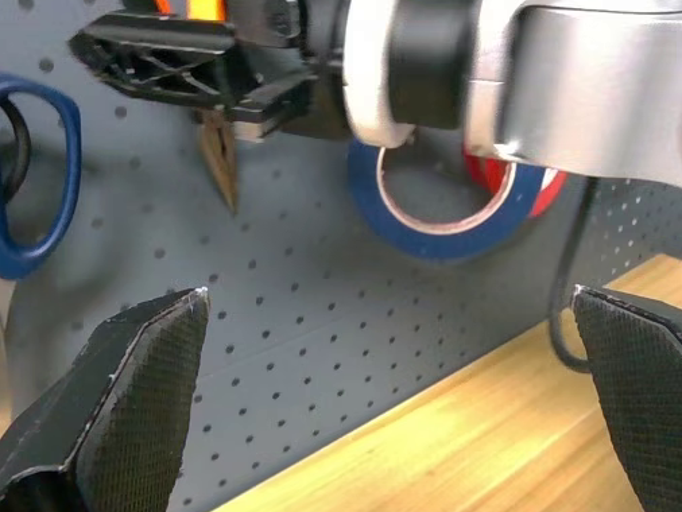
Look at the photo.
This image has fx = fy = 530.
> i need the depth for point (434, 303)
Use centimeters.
Approximately 43.3 centimeters
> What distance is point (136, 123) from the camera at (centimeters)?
Approximately 25.4 centimeters
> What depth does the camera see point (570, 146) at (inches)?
Approximately 6.1 inches
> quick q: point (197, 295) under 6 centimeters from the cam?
No
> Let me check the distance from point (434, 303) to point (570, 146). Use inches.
Approximately 11.3 inches
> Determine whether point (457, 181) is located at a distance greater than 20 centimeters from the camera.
Yes
